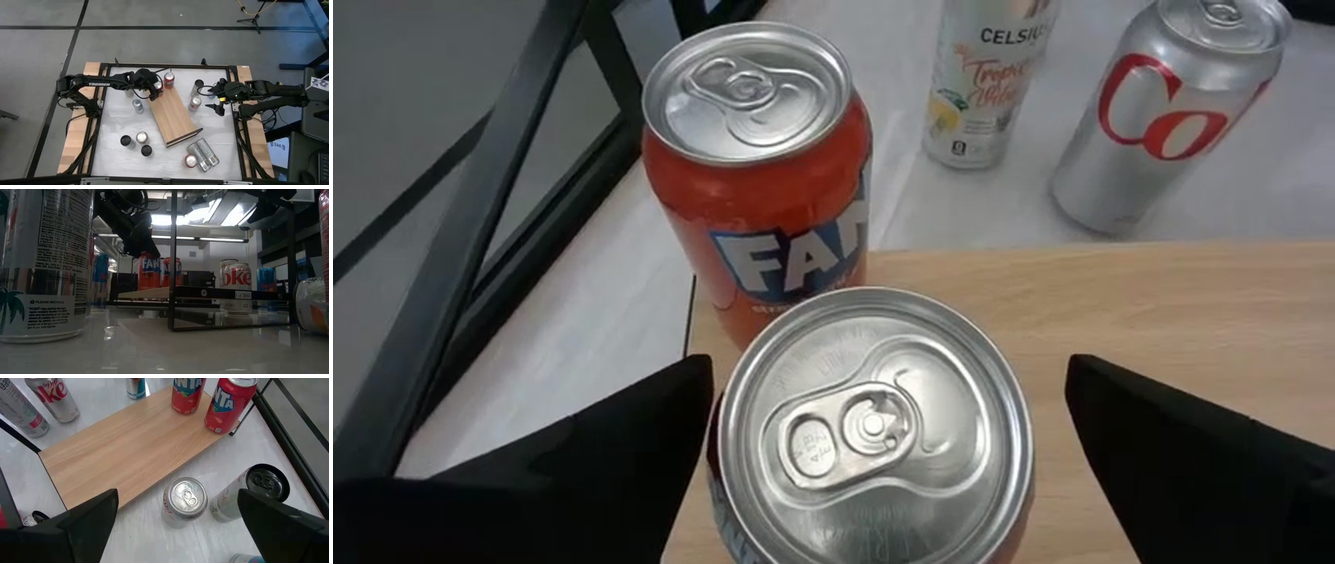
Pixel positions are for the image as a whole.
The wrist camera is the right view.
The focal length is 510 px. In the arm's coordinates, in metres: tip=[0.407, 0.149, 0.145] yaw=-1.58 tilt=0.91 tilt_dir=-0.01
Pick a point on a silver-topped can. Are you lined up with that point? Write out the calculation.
Silver-topped can: at (872, 431)
Going straight down, the gripper lands at: (885, 375)
Gap right in the image ≈ -0.004 m
Gap up in the image ≈ -0.016 m
Image right, in the arm's axes = (cos(yaw), sin(yaw)) = (cos(-1.58), sin(-1.58)) = (-0.009, -1.000)
Image up, in the arm's axes = (-sin(yaw), cos(yaw)) = (1.000, -0.009)
Move = gap right * image right + gap up * image up = -0.004 * (-0.009, -1.000) + (-0.016) * (1.000, -0.009) = (-0.016, 0.004) m
Target = tip + move = (0.407, 0.149) + (-0.016, 0.004) = (0.391, 0.153) m
Length of the move = sqrt((-0.016)^2 + 0.004^2) = 0.016 m
Lined up (within 0.02 m)? 0.016 < 0.02, so yes
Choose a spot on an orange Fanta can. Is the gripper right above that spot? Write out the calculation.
Orange Fanta can: at (756, 172)
Going straight down, the gripper lands at: (885, 375)
Gap right in the image ≈ -0.030 m
Gap up in the image ≈ 0.047 m
Image right, in the arm's axes = (cos(yaw), sin(yaw)) = (cos(-1.58), sin(-1.58)) = (-0.009, -1.000)
Image up, in the arm's axes = (-sin(yaw), cos(yaw)) = (1.000, -0.009)
Move = gap right * image right + gap up * image up = -0.030 * (-0.009, -1.000) + 0.047 * (1.000, -0.009) = (0.047, 0.030) m
Target = tip + move = (0.407, 0.149) + (0.047, 0.030) = (0.454, 0.179) m
Length of the move = sqrt(0.047^2 + 0.030^2) = 0.056 m
Lined up (within 0.02 m)? 0.056 >= 0.02, so no
